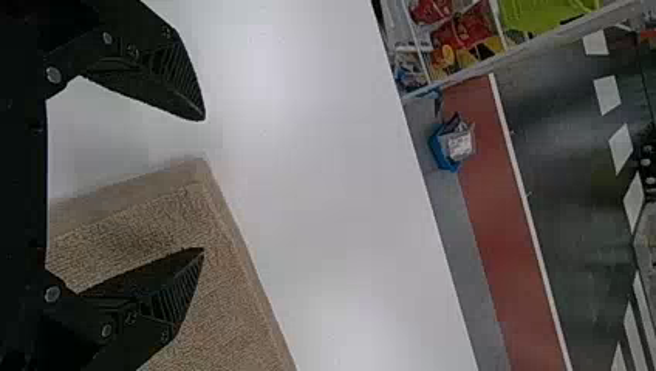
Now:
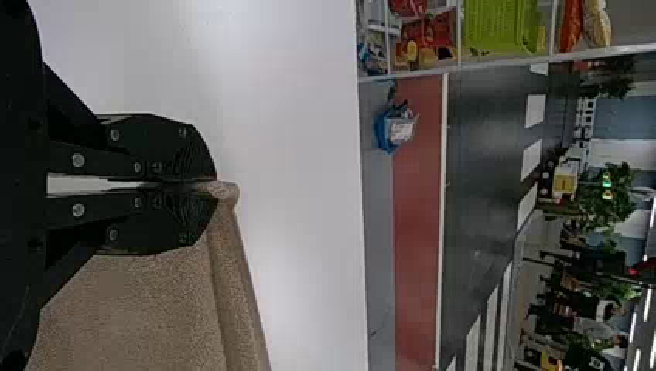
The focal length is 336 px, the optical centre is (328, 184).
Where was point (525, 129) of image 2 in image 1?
[602, 116]
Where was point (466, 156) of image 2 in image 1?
[541, 159]
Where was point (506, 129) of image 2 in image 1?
[579, 121]
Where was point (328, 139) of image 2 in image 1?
[366, 125]
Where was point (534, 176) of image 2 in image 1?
[632, 166]
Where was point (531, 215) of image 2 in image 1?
[643, 211]
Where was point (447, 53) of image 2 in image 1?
[488, 52]
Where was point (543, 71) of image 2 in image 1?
[603, 51]
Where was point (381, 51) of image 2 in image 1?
[415, 67]
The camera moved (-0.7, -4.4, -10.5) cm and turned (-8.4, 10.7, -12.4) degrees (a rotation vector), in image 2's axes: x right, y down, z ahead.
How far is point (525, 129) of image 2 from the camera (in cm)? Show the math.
In image 1: (602, 116)
Lens distortion: small
With the camera's turn undone = (602, 116) rotated by (8.4, -10.7, 12.4) degrees = (528, 124)
Parallax in y = 124 − 129 = -5 px, too small to triangulate
Depth by eye ≈ 555.6 cm
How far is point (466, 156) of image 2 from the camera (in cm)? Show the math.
In image 1: (541, 159)
Lens distortion: small
With the camera's turn undone = (541, 159) rotated by (8.4, -10.7, 12.4) degrees = (469, 150)
Parallax in y = 150 − 156 = -6 px, too small to triangulate
Depth by eye ≈ 335.6 cm
